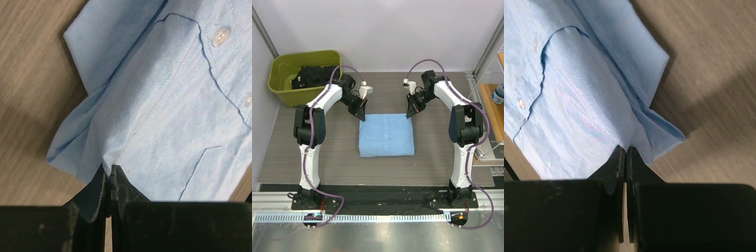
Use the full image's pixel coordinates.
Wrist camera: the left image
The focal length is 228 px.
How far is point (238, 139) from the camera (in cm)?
21.9
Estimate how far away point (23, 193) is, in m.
0.181
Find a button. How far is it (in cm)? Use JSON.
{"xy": [219, 36], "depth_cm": 16.3}
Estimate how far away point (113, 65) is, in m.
0.172
